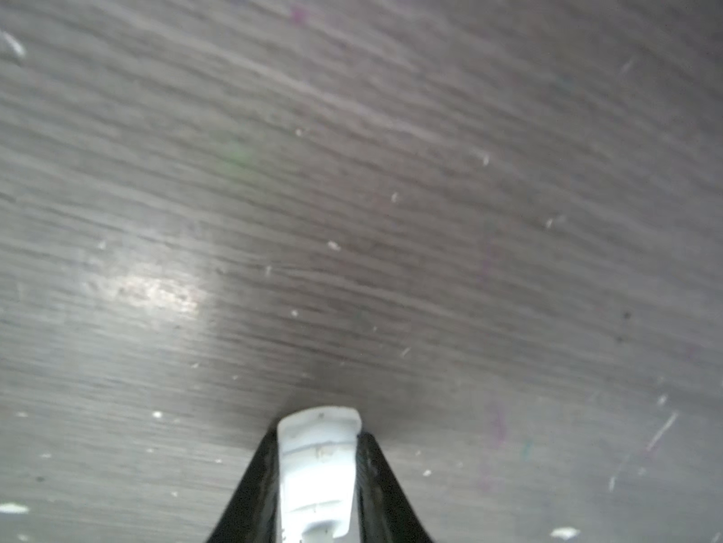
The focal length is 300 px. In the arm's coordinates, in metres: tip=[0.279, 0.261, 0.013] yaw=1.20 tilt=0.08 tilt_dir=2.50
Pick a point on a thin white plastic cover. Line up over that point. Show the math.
Thin white plastic cover: at (319, 432)
Where the gripper would land: (315, 448)
Gap right in the image ≈ 0.000 m
Gap up in the image ≈ 0.008 m
Image right, in the arm's axes = (cos(yaw), sin(yaw)) = (cos(1.20), sin(1.20)) = (0.362, 0.932)
Image up, in the arm's axes = (-sin(yaw), cos(yaw)) = (-0.932, 0.362)
Move = gap right * image right + gap up * image up = 0.000 * (0.362, 0.932) + 0.008 * (-0.932, 0.362) = (-0.007, 0.003) m
New position = tip + move = (0.279, 0.261) + (-0.007, 0.003) = (0.272, 0.264) m
Length of the move = sqrt((-0.007)^2 + 0.003^2) = 0.008 m
Lined up already (within 0.02 m)? 0.008 < 0.02, so yes
